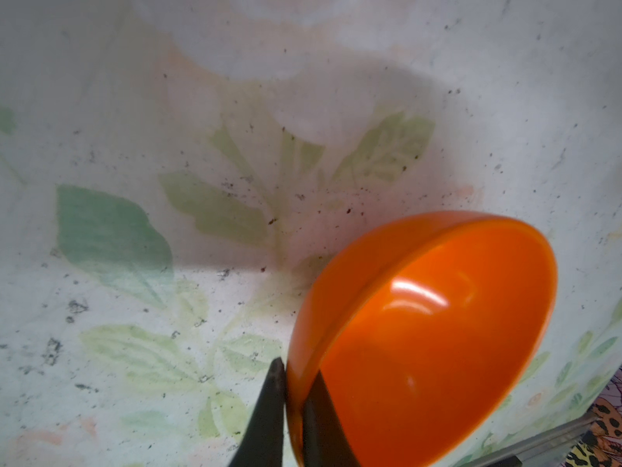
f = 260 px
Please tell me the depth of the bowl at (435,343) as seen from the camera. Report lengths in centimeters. About 14.1 centimeters.
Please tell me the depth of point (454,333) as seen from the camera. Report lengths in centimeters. About 13.9 centimeters.
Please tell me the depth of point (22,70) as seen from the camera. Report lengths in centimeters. About 6.6 centimeters.
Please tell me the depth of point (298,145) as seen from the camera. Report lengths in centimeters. About 10.4 centimeters.
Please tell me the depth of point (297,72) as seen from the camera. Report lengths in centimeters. About 9.3 centimeters.
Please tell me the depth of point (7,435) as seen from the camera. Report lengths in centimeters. About 10.5 centimeters.
